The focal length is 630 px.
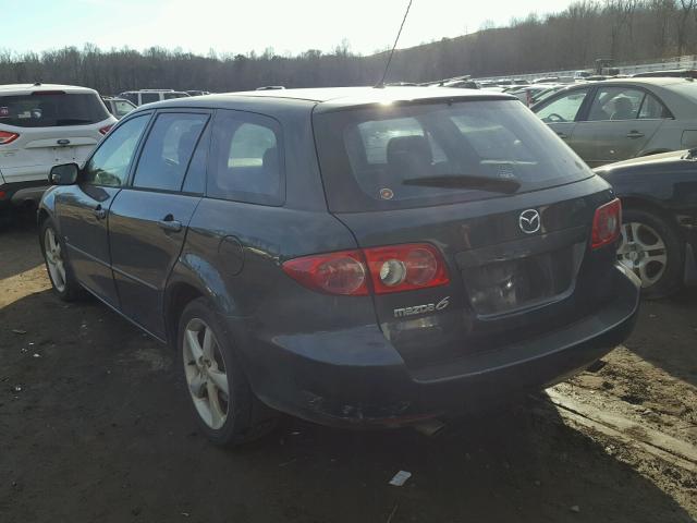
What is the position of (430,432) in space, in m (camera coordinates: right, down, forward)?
(0.33, 0.69, 2.57)

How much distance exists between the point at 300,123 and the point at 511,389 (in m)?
1.41

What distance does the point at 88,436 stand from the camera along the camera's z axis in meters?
3.33

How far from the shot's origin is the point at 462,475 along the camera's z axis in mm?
2844

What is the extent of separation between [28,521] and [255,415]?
1029mm

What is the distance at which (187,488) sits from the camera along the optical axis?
2.84m

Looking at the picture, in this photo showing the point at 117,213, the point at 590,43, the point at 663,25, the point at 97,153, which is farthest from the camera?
the point at 590,43

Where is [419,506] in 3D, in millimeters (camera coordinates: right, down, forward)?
(296, 1016, 2635)

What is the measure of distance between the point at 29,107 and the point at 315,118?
22.2 ft

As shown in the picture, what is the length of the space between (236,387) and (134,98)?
2846cm

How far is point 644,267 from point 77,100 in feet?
23.9

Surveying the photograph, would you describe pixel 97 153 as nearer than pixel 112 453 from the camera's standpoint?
No

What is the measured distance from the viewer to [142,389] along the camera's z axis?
3852mm

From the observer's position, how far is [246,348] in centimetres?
265

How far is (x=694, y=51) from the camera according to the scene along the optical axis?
162 ft

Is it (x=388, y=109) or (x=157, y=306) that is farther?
(x=157, y=306)

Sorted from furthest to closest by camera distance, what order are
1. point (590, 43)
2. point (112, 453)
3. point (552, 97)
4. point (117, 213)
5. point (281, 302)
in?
point (590, 43) > point (552, 97) > point (117, 213) > point (112, 453) > point (281, 302)

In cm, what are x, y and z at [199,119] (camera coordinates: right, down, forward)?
(-80, -76, 341)

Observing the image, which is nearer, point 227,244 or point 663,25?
point 227,244

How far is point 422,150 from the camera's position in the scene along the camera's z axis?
2.80 m

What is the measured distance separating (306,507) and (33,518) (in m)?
1.17

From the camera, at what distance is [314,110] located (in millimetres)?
2762

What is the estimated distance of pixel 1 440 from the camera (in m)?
3.33
